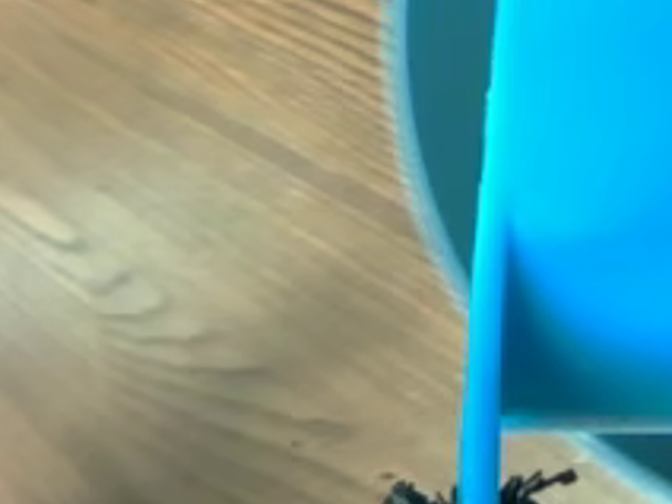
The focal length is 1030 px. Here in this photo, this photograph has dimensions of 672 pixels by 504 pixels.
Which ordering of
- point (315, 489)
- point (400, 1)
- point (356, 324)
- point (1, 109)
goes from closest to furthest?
point (400, 1) < point (356, 324) < point (315, 489) < point (1, 109)

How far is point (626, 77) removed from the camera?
92 millimetres

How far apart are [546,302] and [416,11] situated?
123mm

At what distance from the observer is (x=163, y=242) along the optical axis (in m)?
0.45

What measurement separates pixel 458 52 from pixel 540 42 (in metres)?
0.12

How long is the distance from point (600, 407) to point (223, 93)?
0.32 metres

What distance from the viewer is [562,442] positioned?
0.32 meters

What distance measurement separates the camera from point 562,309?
9.7 centimetres

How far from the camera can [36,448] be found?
0.56 meters

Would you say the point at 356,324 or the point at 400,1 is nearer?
the point at 400,1

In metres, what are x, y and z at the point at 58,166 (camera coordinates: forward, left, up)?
(0.504, 0.127, 0.041)

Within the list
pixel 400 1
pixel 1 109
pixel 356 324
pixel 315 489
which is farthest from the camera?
pixel 1 109

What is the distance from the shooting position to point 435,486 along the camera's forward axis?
14.34 inches

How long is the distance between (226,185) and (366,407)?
0.345ft

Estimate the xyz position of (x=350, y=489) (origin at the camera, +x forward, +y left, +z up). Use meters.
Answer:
(0.396, -0.007, -0.088)

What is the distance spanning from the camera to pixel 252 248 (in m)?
0.41

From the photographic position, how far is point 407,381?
0.36 m

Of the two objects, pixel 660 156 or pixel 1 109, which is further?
pixel 1 109

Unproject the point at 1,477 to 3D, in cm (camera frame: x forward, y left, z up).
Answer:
(59.8, 17.7, -12.0)

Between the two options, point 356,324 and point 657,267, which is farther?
point 356,324

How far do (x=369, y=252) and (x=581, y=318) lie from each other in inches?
10.60

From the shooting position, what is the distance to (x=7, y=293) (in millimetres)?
559

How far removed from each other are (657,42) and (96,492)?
18.88 inches
